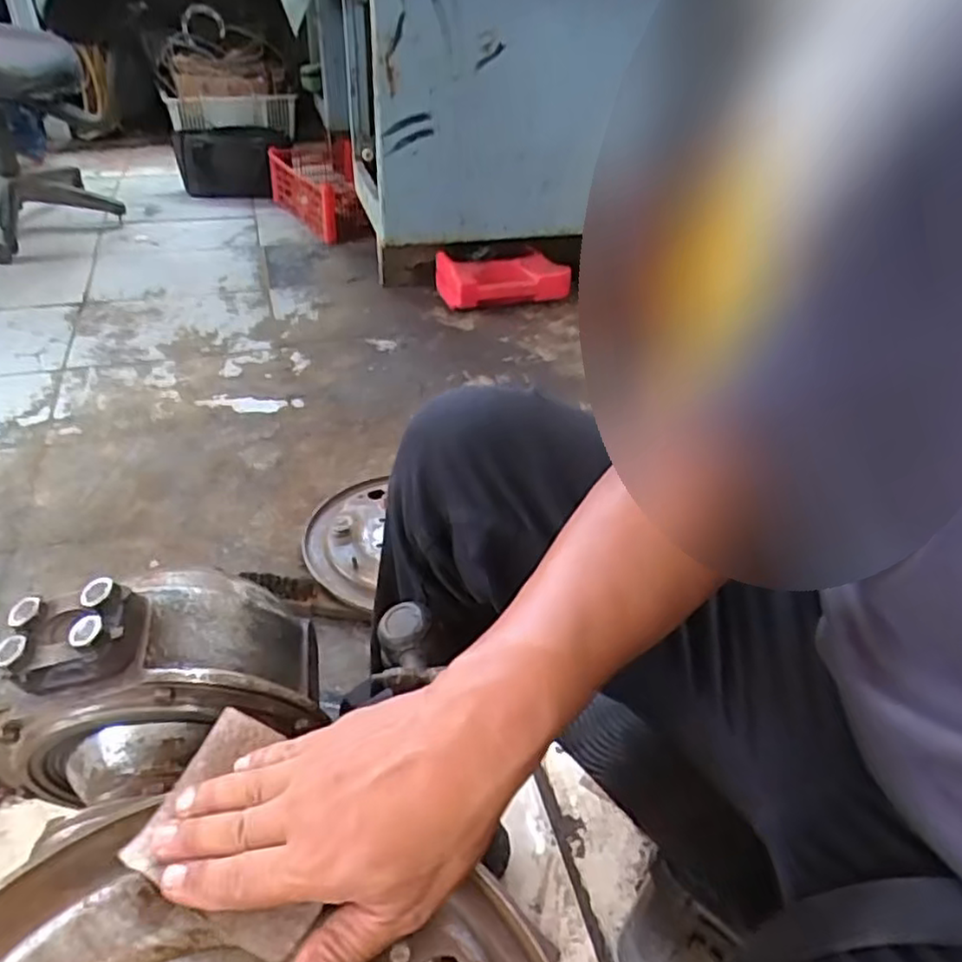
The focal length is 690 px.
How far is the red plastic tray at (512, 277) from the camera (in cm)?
159.7
